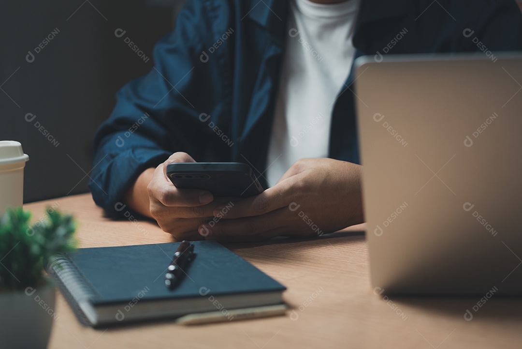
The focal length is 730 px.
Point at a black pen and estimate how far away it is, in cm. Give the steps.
Position in the image: (179, 264)
Endpoints: (168, 288), (189, 242)
Size in pixels = sqrt((189 - 168)^2 + (288 - 242)^2) = 51 px
Actual size ≈ 5.2 cm
Distance = focal length * actual size / size in pixels = 730 * 5.2 / 51 = 74.4 cm
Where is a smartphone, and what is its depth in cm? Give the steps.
Position in the image: (215, 178)
Endpoints: (166, 172), (260, 184)
Size in pixels = sqrt((260 - 166)^2 + (184 - 172)^2) = 95 px
Actual size ≈ 11.3 cm
Distance = focal length * actual size / size in pixels = 730 * 11.3 / 95 = 86.8 cm
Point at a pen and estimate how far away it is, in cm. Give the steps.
Position in the image: (232, 314)
Endpoints: (176, 322), (285, 309)
Size in pixels = sqrt((285 - 176)^2 + (322 - 309)^2) = 110 px
Actual size ≈ 10.4 cm
Distance = focal length * actual size / size in pixels = 730 * 10.4 / 110 = 69.0 cm
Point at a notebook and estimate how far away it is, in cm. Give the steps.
Position in the image: (145, 284)
Endpoints: (57, 282), (285, 289)
Size in pixels = sqrt((285 - 57)^2 + (289 - 282)^2) = 228 px
Actual size ≈ 22.3 cm
Distance = focal length * actual size / size in pixels = 730 * 22.3 / 228 = 71.4 cm
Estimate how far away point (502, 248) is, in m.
0.71
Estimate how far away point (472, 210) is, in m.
0.69
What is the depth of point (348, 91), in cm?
123.9
